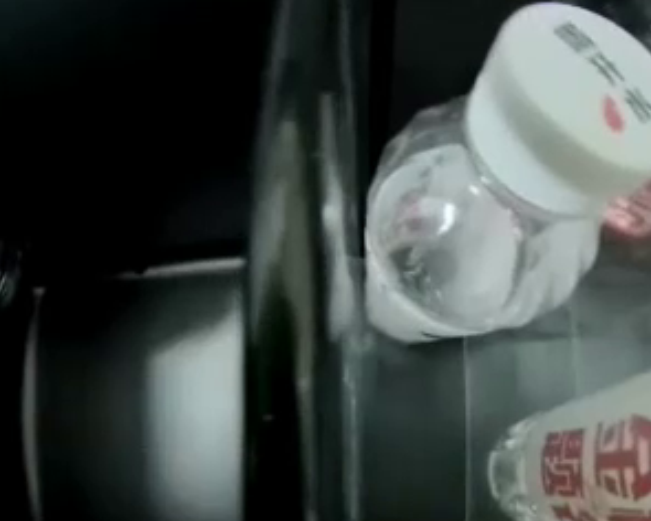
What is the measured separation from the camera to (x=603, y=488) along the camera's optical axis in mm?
62

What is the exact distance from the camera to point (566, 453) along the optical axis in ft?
0.281

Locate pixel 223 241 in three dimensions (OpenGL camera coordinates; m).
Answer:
(-0.085, 0.018, -0.291)

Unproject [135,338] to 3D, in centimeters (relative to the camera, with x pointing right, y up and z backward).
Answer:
(-17.6, -6.2, -28.6)

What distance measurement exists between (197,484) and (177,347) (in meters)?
0.120

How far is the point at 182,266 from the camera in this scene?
0.308m

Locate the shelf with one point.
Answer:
(305, 252)

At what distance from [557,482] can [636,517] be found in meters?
0.040

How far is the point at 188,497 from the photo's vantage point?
222 millimetres

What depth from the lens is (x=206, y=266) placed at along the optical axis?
305 millimetres

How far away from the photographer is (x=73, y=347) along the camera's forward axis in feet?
0.957

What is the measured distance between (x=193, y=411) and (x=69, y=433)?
147 millimetres

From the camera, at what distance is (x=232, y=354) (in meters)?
0.269

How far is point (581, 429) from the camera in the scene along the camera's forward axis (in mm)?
84
